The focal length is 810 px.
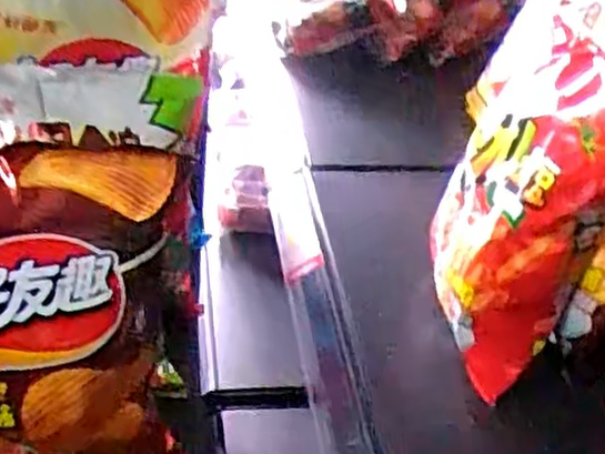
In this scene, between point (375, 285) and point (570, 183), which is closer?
point (570, 183)

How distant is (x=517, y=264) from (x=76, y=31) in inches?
13.27

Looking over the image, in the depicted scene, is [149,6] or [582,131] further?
[149,6]

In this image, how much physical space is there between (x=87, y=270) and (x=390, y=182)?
47.9cm

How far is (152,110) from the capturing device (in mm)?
498

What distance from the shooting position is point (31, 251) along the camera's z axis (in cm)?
40.4

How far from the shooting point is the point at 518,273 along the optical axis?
0.54 m

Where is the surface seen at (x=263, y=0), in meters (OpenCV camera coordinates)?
(-0.060, -0.348, 1.251)

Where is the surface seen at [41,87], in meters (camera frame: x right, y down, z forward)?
(-0.160, -0.086, 0.493)

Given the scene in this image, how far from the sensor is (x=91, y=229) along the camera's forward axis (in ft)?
1.34

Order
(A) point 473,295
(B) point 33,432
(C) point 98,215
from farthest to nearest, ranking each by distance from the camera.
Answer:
(A) point 473,295 > (B) point 33,432 > (C) point 98,215

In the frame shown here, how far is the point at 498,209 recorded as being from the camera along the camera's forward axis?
1.810 ft

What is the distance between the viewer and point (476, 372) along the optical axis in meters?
0.58

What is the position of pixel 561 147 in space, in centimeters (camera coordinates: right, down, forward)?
(16.0, -5.0, 51.2)

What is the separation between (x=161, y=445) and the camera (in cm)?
50.3

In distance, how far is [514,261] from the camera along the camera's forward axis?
1.757ft

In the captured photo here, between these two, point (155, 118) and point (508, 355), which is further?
point (508, 355)

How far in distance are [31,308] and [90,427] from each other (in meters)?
0.09

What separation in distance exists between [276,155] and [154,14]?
2.800 feet

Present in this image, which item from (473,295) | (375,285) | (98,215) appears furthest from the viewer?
(375,285)

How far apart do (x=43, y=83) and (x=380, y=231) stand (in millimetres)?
481

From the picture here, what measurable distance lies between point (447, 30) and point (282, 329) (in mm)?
515

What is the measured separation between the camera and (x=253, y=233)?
1255mm
